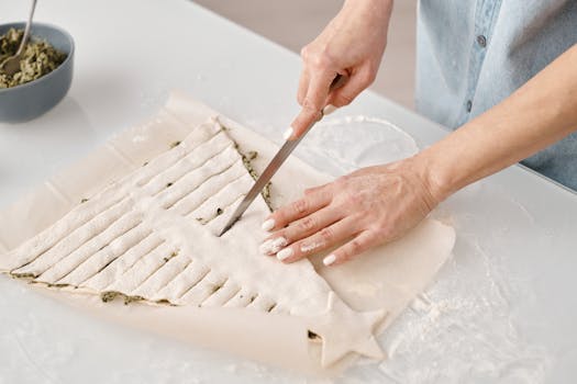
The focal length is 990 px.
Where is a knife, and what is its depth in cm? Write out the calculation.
Position in the image: (278, 161)
Edges: (219, 236), (346, 76)
Size in the image = sqrt((346 - 219)^2 + (236 - 76)^2) = 204 px
Physical size: about 20.6 cm
Depth = focal length * physical size / size in the image = 990 * 20.6 / 204 = 100.0 cm
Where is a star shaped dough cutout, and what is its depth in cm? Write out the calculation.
Position in the image: (346, 331)
Edges: (309, 323), (376, 340)
Size in the image = sqrt((376 - 309)^2 + (340 - 323)^2) = 69 px
Physical size: about 6.3 cm
Depth = focal length * physical size / size in the image = 990 * 6.3 / 69 = 90.4 cm
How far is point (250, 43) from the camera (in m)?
1.200
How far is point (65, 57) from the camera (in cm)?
110.4
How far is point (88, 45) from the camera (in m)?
1.209
